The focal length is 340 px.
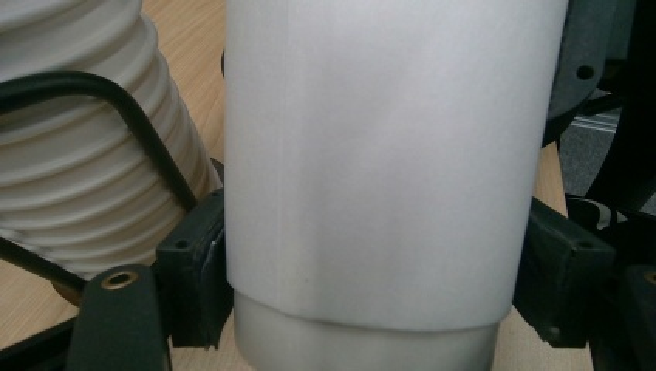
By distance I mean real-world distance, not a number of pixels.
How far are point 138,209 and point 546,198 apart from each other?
0.232m

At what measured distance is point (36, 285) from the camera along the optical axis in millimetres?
182

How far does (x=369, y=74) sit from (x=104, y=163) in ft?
0.327

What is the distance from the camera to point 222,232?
0.079 meters

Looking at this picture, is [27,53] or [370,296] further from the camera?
[27,53]

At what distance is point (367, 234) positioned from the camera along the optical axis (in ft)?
0.189

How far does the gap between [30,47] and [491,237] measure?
113mm

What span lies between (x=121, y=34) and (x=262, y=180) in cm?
7.6

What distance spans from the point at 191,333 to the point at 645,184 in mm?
512

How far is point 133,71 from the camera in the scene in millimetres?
107

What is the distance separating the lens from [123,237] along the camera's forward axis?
0.443ft

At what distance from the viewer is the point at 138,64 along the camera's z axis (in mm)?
108

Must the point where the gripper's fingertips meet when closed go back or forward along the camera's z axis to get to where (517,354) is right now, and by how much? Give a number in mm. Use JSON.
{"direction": "forward", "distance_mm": 45}

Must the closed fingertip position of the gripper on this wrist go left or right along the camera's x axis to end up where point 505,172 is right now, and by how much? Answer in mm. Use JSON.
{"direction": "right", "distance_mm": 21}

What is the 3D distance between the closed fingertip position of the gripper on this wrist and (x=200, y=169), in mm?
85

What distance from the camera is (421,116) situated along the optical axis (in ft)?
0.175

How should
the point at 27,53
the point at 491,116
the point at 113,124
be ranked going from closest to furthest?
the point at 491,116 → the point at 27,53 → the point at 113,124

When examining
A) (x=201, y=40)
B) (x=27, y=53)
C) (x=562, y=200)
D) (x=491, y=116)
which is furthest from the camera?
(x=201, y=40)

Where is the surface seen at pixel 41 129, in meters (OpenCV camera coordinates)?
(-0.079, -0.016, 0.092)

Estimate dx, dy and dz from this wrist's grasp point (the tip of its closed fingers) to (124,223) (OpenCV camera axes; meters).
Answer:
(-0.089, 0.007, 0.016)

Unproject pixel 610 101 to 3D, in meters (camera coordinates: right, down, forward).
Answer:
(0.973, -0.292, 1.149)

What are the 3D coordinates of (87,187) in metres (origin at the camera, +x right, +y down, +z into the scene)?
(-0.080, 0.001, 0.110)

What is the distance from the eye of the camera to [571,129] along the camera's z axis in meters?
1.115

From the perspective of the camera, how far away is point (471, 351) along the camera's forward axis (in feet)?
0.210

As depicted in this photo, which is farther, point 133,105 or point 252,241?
point 133,105

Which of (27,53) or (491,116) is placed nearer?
(491,116)

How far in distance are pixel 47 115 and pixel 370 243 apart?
9.4cm
